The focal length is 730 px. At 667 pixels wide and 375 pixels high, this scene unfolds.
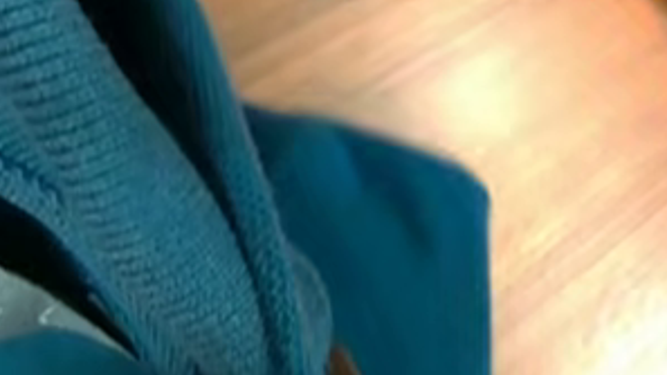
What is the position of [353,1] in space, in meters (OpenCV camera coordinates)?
(0.009, -0.086, 0.329)

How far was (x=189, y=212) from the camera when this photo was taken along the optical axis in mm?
82

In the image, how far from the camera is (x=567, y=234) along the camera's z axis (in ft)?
1.207

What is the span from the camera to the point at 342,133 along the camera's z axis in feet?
1.025

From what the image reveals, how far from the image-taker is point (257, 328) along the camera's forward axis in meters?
0.081

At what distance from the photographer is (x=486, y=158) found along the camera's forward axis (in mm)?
352

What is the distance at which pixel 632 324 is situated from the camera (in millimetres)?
379

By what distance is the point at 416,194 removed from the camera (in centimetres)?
31.7

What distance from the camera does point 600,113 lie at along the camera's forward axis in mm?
383

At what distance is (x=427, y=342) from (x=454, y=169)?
78 millimetres

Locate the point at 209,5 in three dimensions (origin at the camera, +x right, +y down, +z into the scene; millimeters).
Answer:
(-52, -77, 301)

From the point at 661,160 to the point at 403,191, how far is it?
0.552 feet

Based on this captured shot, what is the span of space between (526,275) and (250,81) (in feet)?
0.527

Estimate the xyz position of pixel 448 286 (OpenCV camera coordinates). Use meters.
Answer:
(0.048, 0.042, 0.320)

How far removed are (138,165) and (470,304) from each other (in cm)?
26.0

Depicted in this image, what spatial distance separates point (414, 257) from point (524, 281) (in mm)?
71

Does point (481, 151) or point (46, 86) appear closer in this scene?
point (46, 86)

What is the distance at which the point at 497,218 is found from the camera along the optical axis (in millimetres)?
352

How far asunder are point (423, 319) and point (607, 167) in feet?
0.461
